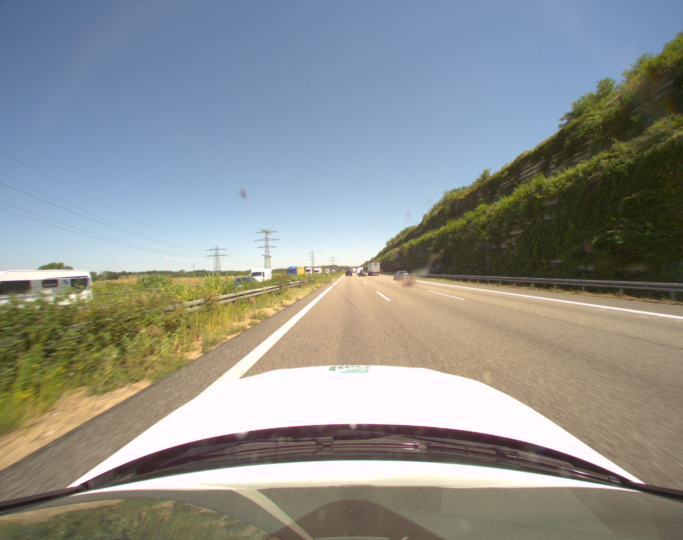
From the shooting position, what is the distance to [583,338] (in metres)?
5.42

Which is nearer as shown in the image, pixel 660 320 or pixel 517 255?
pixel 660 320

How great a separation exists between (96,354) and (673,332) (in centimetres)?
1153

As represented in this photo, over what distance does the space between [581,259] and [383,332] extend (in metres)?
20.0

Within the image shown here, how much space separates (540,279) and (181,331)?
20696mm

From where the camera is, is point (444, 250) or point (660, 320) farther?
point (444, 250)

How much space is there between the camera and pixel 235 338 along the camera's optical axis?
19.5ft

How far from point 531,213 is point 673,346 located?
75.1ft

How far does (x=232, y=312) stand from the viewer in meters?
7.61

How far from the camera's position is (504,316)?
319 inches

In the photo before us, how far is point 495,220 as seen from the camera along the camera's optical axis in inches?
1160

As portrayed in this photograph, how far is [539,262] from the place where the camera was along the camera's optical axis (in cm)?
2182

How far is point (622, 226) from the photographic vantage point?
14.8 metres

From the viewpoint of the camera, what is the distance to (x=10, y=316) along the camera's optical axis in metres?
3.42

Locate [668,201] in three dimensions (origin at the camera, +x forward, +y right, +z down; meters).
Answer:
(13.34, 16.83, -3.45)

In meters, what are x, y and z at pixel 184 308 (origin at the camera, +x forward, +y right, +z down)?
(6.52, -4.13, 1.00)

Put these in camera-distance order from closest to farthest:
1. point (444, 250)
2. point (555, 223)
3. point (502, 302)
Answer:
1. point (502, 302)
2. point (555, 223)
3. point (444, 250)

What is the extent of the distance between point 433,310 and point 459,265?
103 feet

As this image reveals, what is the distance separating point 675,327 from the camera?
6.26 metres

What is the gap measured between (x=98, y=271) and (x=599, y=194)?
112ft

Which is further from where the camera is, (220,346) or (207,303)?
(207,303)

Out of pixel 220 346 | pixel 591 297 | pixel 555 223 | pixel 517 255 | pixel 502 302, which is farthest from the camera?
pixel 517 255

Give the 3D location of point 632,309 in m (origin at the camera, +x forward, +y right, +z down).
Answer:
(8.86, 9.93, 1.39)
